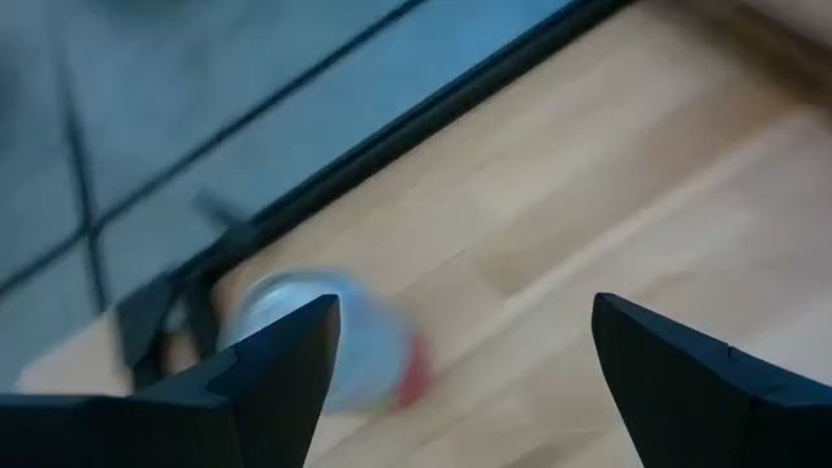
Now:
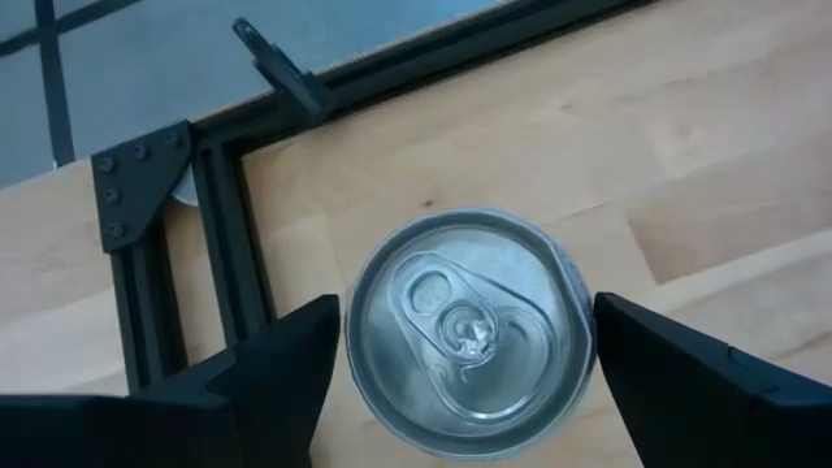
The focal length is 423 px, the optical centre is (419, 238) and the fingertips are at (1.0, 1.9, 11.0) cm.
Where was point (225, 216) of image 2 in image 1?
[203, 327]
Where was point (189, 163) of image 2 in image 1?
[175, 296]
